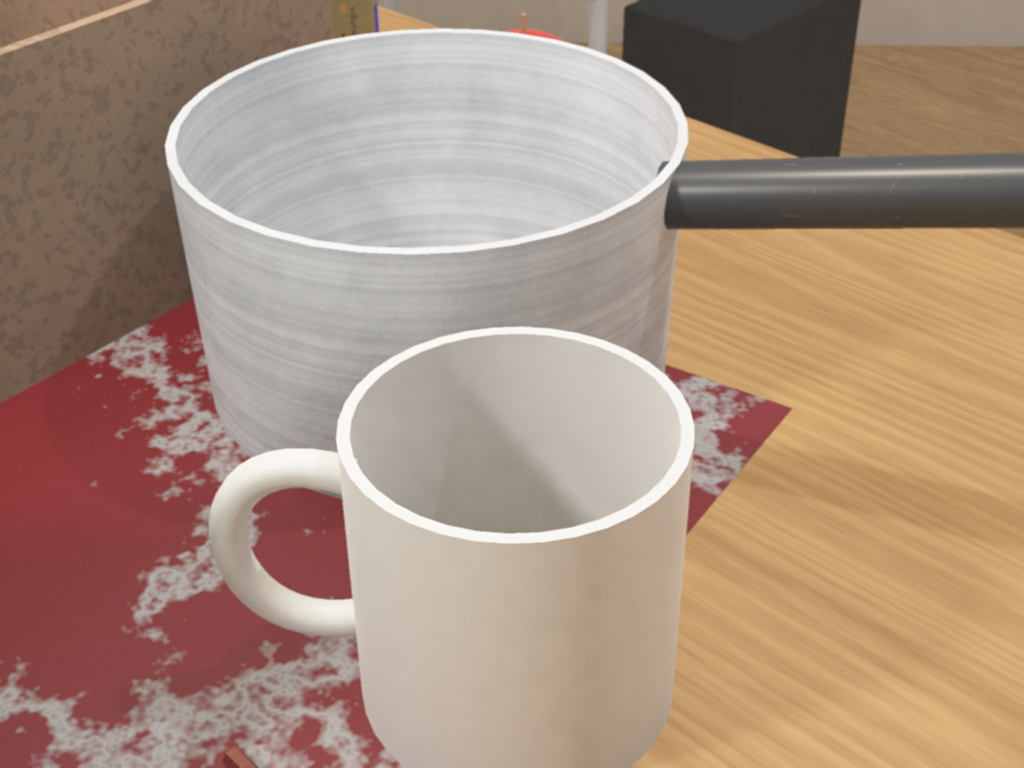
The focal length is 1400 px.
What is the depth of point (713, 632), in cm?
40.2
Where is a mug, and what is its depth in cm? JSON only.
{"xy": [487, 604], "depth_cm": 31.5}
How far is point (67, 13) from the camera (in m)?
0.667
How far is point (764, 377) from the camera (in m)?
0.506
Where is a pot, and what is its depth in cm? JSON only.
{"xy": [474, 178], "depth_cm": 56.0}
